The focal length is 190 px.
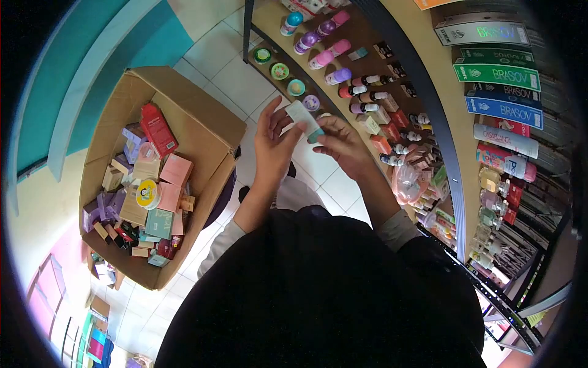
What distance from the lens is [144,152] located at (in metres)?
0.40

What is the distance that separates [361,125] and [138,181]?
75.1 centimetres

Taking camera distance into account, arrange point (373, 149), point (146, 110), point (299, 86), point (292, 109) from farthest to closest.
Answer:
point (299, 86) → point (373, 149) → point (146, 110) → point (292, 109)

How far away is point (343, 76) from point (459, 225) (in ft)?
1.79

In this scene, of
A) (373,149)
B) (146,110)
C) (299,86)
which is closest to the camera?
(146,110)

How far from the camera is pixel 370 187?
314 mm

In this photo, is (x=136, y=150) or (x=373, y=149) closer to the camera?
(x=136, y=150)

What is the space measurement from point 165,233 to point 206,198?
0.541ft

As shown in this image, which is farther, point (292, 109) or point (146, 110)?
point (146, 110)

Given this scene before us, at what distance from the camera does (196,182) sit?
20.91 inches

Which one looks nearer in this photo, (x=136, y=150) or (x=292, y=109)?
(x=292, y=109)

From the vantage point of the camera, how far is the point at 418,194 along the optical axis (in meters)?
0.70

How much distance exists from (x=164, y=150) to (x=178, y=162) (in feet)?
0.19

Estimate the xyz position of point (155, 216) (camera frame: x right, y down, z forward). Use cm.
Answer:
(-40.4, 7.5, 43.2)

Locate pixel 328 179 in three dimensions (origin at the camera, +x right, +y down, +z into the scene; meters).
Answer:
(0.213, -0.069, 1.210)

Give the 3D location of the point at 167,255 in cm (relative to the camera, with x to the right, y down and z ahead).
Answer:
(-41.5, 20.9, 48.0)

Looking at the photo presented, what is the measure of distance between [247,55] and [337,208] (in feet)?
3.56

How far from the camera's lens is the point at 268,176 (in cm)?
27.7

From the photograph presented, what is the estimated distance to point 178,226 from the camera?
1.641 feet

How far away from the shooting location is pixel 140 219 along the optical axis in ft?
1.39

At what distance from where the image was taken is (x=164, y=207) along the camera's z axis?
44.3cm

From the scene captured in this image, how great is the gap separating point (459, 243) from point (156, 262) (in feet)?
3.46

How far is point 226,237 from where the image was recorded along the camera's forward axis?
288 mm
